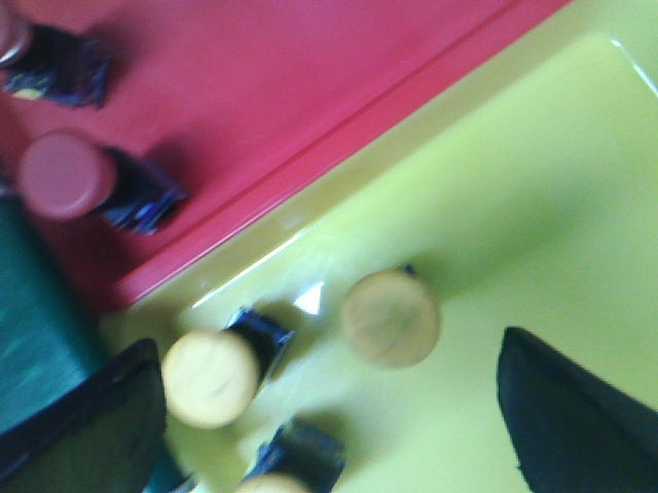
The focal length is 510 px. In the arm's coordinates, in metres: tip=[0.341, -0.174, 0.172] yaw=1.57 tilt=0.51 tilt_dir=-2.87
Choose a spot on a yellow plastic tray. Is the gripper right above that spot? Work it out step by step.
Yellow plastic tray: at (515, 189)
Spot straight below the gripper: (367, 344)
Gap right in the image ≈ 0.072 m
Gap up in the image ≈ 0.071 m
Image right, in the arm's axes = (cos(yaw), sin(yaw)) = (cos(1.57), sin(1.57)) = (0.001, 1.000)
Image up, in the arm's axes = (-sin(yaw), cos(yaw)) = (-1.000, 0.001)
Move = gap right × image right + gap up × image up = 0.072 × (0.001, 1.000) + 0.071 × (-1.000, 0.001) = (-0.071, 0.072) m
Goal = tip + move = (0.341, -0.174) + (-0.071, 0.072) = (0.270, -0.102) m
Distance to move = √((-0.071)² + 0.072²) = 0.101 m
Lined up (within 0.02 m)? 0.101 ≥ 0.02, so no
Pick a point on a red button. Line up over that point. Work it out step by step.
Red button: at (67, 175)
Spot straight below the gripper: (367, 344)
Gap right in the image ≈ -0.121 m
Gap up in the image ≈ 0.071 m
Image right, in the arm's axes = (cos(yaw), sin(yaw)) = (cos(1.57), sin(1.57)) = (0.001, 1.000)
Image up, in the arm's axes = (-sin(yaw), cos(yaw)) = (-1.000, 0.001)
Move = gap right × image right + gap up × image up = -0.121 × (0.001, 1.000) + 0.071 × (-1.000, 0.001) = (-0.071, -0.121) m
Goal = tip + move = (0.341, -0.174) + (-0.071, -0.121) = (0.270, -0.295) m
Distance to move = √((-0.071)² + (-0.121)²) = 0.140 m
Lined up before moving (within 0.02 m)? 0.140 ≥ 0.02, so no
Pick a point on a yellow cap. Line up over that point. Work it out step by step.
Yellow cap: at (211, 372)
Spot straight below the gripper: (367, 344)
Gap right in the image ≈ -0.062 m
Gap up in the image ≈ -0.010 m
Image right, in the arm's axes = (cos(yaw), sin(yaw)) = (cos(1.57), sin(1.57)) = (0.001, 1.000)
Image up, in the arm's axes = (-sin(yaw), cos(yaw)) = (-1.000, 0.001)
Move = gap right × image right + gap up × image up = -0.062 × (0.001, 1.000) + (-0.010) × (-1.000, 0.001) = (0.010, -0.062) m
Goal = tip + move = (0.341, -0.174) + (0.010, -0.062) = (0.351, -0.236) m
Distance to move = √(0.010² + (-0.062)²) = 0.063 m
Lined up before moving (within 0.02 m)? 0.063 ≥ 0.02, so no
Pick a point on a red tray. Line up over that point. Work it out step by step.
Red tray: at (250, 97)
Spot straight below the gripper: (367, 344)
Gap right in the image ≈ -0.066 m
Gap up in the image ≈ 0.130 m
Image right, in the arm's axes = (cos(yaw), sin(yaw)) = (cos(1.57), sin(1.57)) = (0.001, 1.000)
Image up, in the arm's axes = (-sin(yaw), cos(yaw)) = (-1.000, 0.001)
Move = gap right × image right + gap up × image up = -0.066 × (0.001, 1.000) + 0.130 × (-1.000, 0.001) = (-0.130, -0.066) m
Goal = tip + move = (0.341, -0.174) + (-0.130, -0.066) = (0.211, -0.240) m
Distance to move = √((-0.130)² + (-0.066)²) = 0.146 m
Lined up before moving (within 0.02 m)? 0.146 ≥ 0.02, so no
